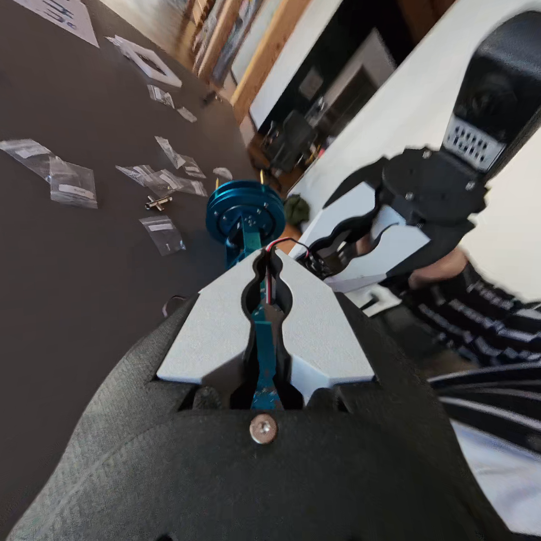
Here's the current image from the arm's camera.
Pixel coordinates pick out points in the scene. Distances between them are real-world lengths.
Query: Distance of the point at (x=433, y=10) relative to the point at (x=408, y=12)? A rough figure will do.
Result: 0.5 m.
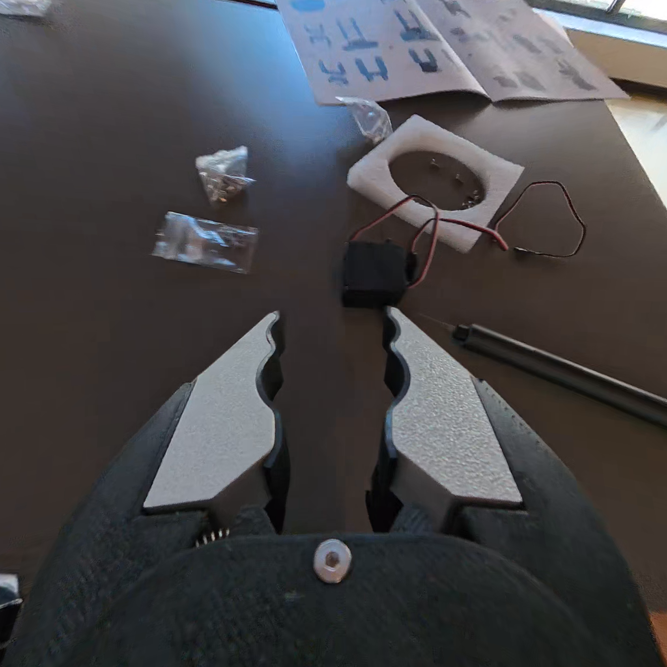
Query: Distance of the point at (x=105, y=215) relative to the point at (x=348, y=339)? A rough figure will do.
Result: 0.2 m.
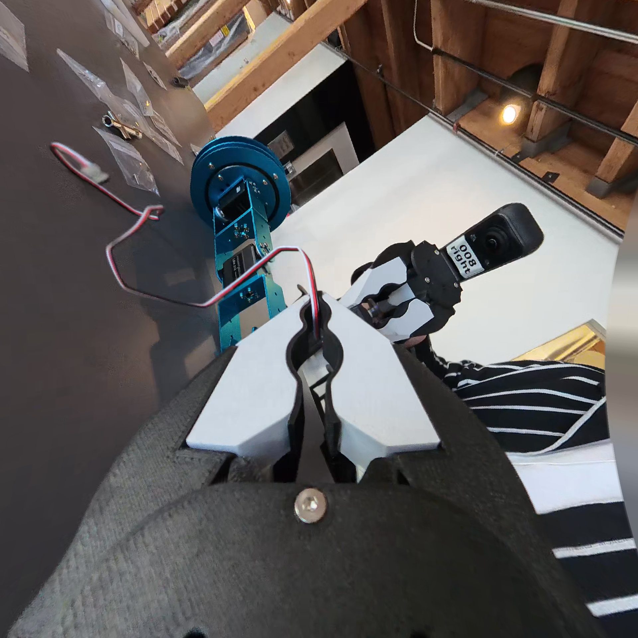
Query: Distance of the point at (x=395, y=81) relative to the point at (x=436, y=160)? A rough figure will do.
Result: 1.7 m.
